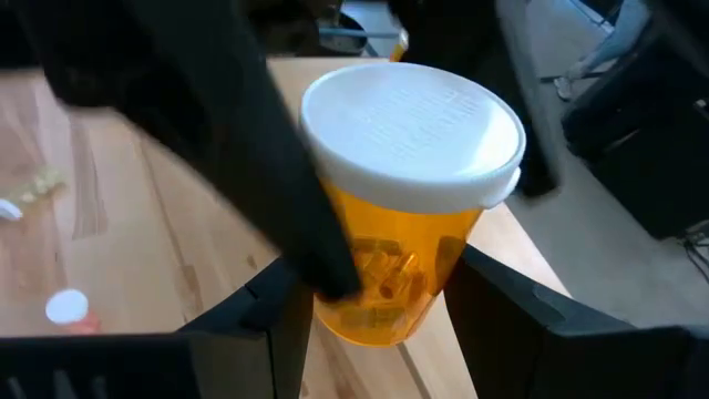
Input: From this vantage point, how far off is the surface at (340, 318)?
Output: 0.093m
Input: From this vantage point, how far off is the surface at (24, 285)?
Output: 0.332m
Input: From this vantage point, how far off is the surface at (67, 255)?
Output: 0.358m
Input: From this vantage point, how far off is the surface at (497, 343)?
Output: 0.073m
Input: From this vantage point, how far off is the surface at (279, 270)?
Output: 0.083m
Input: From this vantage point, how far off is the surface at (678, 259)?
Output: 2.128m
Input: Depth to the surface at (259, 198), please.
Output: 0.065m
